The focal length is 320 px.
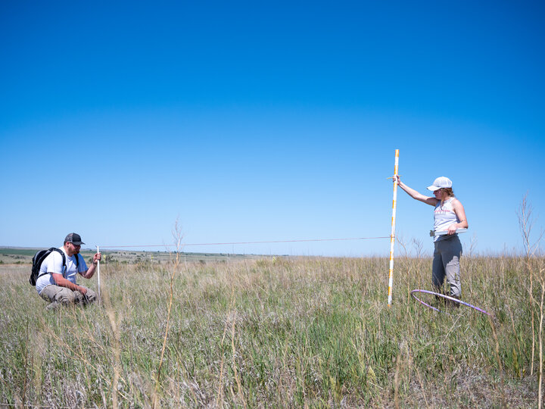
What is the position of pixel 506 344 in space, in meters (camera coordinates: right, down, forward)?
(2.11, 1.26, 2.92)

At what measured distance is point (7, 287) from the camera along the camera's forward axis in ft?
27.7

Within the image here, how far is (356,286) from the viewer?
5848 millimetres

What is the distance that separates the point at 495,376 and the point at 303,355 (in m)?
1.56

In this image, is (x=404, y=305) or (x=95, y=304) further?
(x=95, y=304)

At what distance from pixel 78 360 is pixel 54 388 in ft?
1.16

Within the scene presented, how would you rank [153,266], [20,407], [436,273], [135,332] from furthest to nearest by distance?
[153,266], [436,273], [135,332], [20,407]

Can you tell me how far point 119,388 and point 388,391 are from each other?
201 centimetres

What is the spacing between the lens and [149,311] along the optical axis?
497 cm

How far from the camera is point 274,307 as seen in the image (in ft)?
15.3

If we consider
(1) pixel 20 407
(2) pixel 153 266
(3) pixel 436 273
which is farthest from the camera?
(2) pixel 153 266

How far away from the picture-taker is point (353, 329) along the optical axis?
3398 millimetres

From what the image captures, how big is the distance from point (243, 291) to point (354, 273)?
2.57 m

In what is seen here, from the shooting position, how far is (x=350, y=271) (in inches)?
290

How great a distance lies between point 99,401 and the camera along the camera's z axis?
2.55 metres

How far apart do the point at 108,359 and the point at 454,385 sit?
287 cm

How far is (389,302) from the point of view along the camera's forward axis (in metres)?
4.50

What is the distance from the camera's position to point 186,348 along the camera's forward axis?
3307 millimetres

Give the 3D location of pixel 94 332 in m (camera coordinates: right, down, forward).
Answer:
(-2.09, 1.49, 3.79)

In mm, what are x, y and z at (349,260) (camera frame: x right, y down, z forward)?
(2350, 1725, 9922)

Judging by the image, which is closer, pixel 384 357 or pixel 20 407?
pixel 20 407

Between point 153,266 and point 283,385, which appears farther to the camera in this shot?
point 153,266

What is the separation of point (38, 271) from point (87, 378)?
13.4 ft
